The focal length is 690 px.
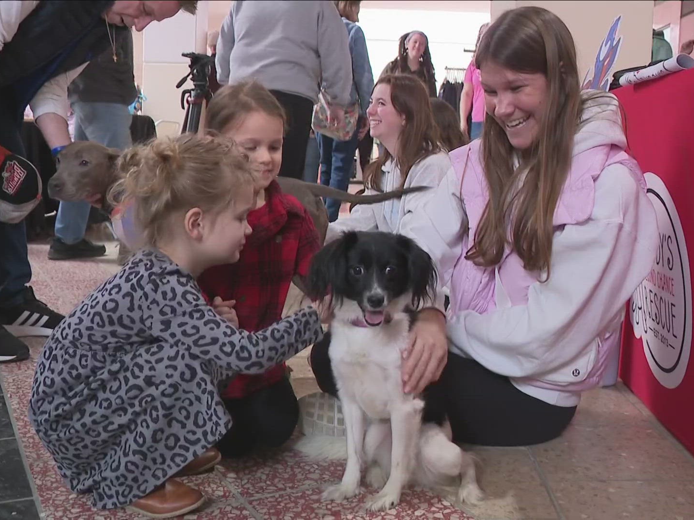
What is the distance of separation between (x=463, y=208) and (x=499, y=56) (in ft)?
1.49

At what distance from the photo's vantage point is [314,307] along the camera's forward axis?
1597mm

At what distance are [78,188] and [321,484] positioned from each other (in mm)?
1963

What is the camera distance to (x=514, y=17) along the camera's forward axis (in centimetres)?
167

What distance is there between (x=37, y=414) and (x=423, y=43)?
4.35 metres

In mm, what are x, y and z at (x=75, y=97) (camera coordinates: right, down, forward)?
(-1029, -619, 2646)

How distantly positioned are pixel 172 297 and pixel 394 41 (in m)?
9.85

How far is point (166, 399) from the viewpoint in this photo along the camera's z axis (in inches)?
56.1

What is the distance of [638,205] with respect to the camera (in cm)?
169

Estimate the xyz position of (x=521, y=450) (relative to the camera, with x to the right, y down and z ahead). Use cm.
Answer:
(49, 54, 192)

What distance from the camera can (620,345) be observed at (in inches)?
96.4

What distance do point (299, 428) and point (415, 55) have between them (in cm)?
380

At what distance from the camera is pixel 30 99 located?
2.27 metres

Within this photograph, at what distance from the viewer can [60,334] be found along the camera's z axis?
1.48 m

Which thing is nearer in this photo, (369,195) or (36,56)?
(36,56)

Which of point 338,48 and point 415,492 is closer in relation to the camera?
point 415,492

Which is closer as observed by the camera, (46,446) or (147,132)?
(46,446)

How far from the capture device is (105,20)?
119 cm

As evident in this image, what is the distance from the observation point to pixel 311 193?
105 inches

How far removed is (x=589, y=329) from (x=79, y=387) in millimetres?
1199

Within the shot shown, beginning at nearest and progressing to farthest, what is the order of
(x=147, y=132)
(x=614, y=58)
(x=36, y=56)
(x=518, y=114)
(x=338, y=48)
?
1. (x=36, y=56)
2. (x=518, y=114)
3. (x=614, y=58)
4. (x=147, y=132)
5. (x=338, y=48)

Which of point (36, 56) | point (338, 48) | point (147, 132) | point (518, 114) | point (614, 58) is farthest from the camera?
point (338, 48)

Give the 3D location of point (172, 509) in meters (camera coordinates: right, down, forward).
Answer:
(-0.38, 0.54, 1.50)
